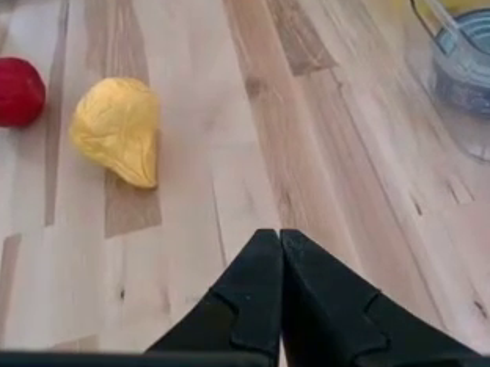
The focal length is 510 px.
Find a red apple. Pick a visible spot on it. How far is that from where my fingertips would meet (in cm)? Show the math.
Where the fingertips would meet: at (278, 248), depth ≈ 10.9 cm
Red apple: at (7, 87), depth ≈ 45.7 cm
Ahead = object depth − fingertip depth = 45.7 − 10.9 = 34.8 cm
Right of the fingertips ≈ -20.9 cm
Down from the fingertips ≈ -8.5 cm
Total distance = √(ahead² + right² + down²) = √(34.8² + (-20.9)² + (-8.5)²) = 41.5 cm
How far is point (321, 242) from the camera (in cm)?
35.2
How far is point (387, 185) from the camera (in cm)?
36.7
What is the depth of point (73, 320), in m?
0.358
